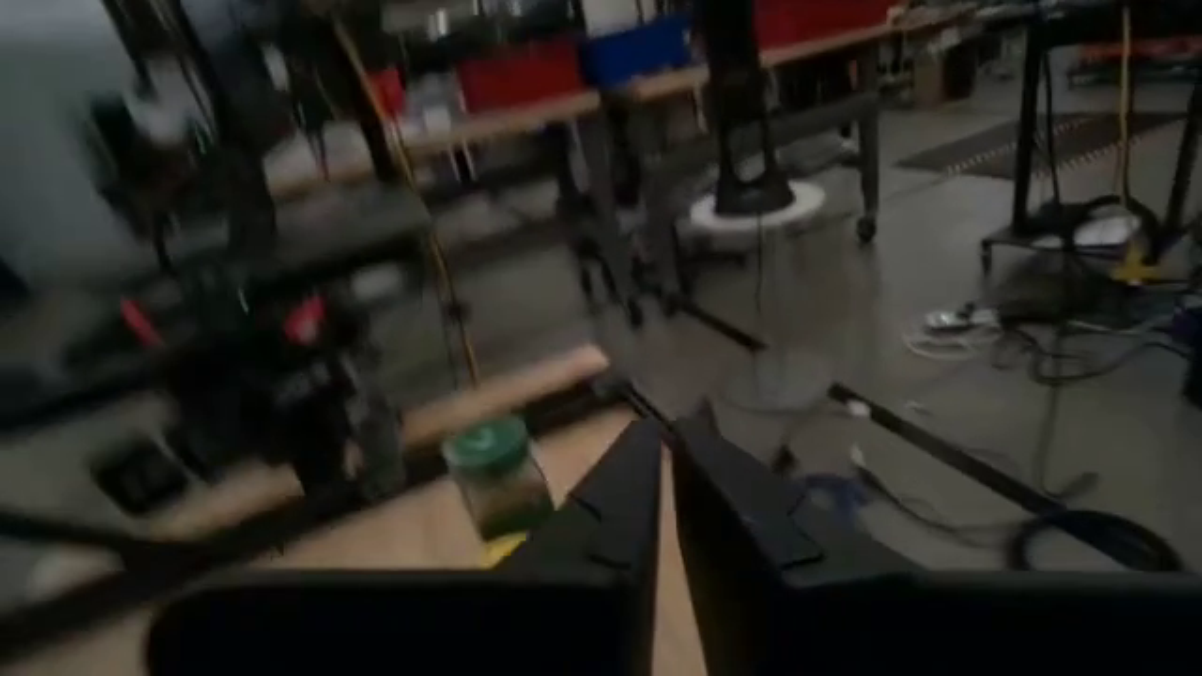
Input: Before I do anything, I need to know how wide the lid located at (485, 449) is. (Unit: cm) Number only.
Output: 4.2
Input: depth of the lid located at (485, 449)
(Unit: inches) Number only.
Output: 12.5
